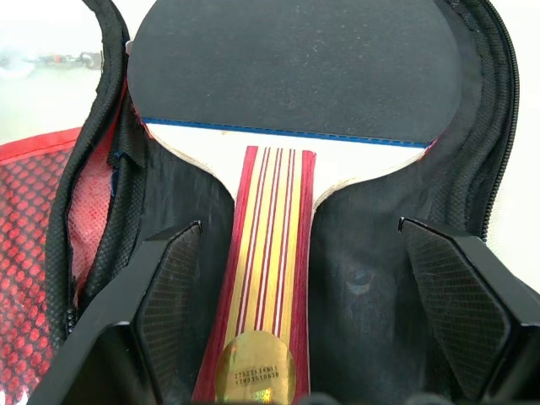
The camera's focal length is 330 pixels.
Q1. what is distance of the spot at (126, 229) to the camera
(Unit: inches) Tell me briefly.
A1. About 4.8 inches.

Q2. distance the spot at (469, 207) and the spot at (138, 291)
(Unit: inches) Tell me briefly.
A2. Straight line: 4.6 inches.

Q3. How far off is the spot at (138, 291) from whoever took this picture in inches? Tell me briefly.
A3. Maybe 2.5 inches.

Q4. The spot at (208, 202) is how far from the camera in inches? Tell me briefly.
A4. Roughly 4.9 inches from the viewpoint.

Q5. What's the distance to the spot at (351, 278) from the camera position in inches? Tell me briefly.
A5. Close to 4.4 inches.

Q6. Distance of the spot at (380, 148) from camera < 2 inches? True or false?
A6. False

